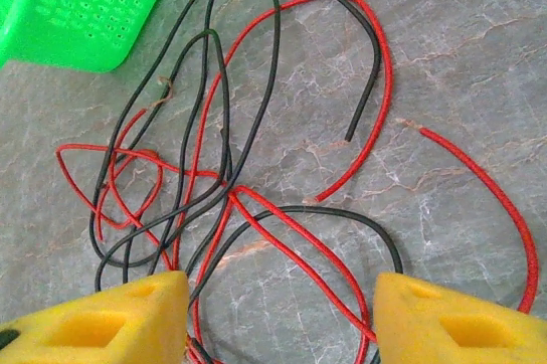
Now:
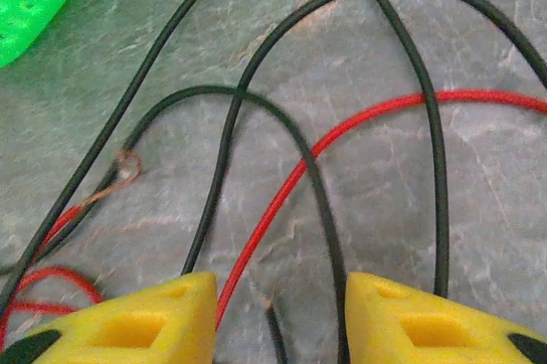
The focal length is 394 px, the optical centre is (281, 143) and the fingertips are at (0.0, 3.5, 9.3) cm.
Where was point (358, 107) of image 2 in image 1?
[257, 26]
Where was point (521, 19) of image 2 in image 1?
out of view
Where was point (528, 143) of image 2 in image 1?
[326, 13]
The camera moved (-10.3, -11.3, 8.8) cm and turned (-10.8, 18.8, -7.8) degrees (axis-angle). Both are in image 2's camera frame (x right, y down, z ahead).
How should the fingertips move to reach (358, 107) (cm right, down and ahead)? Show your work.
In image 1: (257, 26)
Lens distortion: small
Corrected for the turn = (257, 26) rotated by (10.8, -18.8, 7.8) degrees = (137, -86)
Disparity in x = 137 - 358 = -221 px
Pixels from centre = 137 - 281 = -144 px
Depth = (focal length · move right - pixels from centre · move ahead) / disparity = (394 · (-10.3) - (-144) · 8.8) / (-221) = (-4058.2 - (-1267.2)) / (-221) = -2791 / (-221) = 12.6 cm
Right of the camera = (x - centre x) · depth / focal length = (358 - 281) · 12.6 / 394 = 2.5 cm
Down from the camera = (y - centre y) · depth / focal length = (107 - 143) · 12.6 / 394 = -1.2 cm
Offset = (right, down, depth) - fingertips = (2.5, -1.2, 12.6) - (0.0, 3.5, 9.3) = (2.5, -4.7, 3.3) cm
Is that point where the fingertips would close? no
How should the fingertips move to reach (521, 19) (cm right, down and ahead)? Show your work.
In image 1: out of view, so can't triangulate
Estimated depth ≈ 11.6 cm
Right of the camera = (x - centre x) · depth / focal length = (521 - 281) · 11.6 / 394 = 7.1 cm
Down from the camera = (y - centre y) · depth / focal length = (19 - 143) · 11.6 / 394 = -3.7 cm
Offset = (right, down, depth) - fingertips = (7.1, -3.7, 11.6) - (0.0, 3.5, 9.3) = (7.1, -7.2, 2.3) cm
Is that point where the fingertips would close? no
